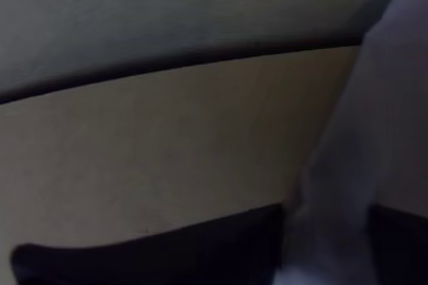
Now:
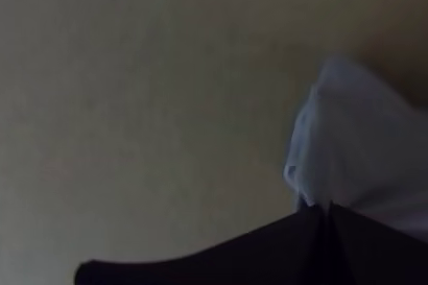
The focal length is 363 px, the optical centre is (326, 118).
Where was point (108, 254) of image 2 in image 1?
out of view
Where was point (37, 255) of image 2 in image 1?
out of view
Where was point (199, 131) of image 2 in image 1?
out of view
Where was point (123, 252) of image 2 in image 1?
out of view
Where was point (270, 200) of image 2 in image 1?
out of view
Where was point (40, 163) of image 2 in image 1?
out of view
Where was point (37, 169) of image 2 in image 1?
out of view
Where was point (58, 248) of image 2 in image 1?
out of view
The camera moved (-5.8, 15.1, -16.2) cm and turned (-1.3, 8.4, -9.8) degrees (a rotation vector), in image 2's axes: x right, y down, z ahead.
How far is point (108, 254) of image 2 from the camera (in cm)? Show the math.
In image 1: out of view, so can't triangulate
Depth ≈ 18.1 cm
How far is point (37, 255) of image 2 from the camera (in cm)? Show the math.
In image 1: out of view, so can't triangulate
Depth ≈ 16.9 cm
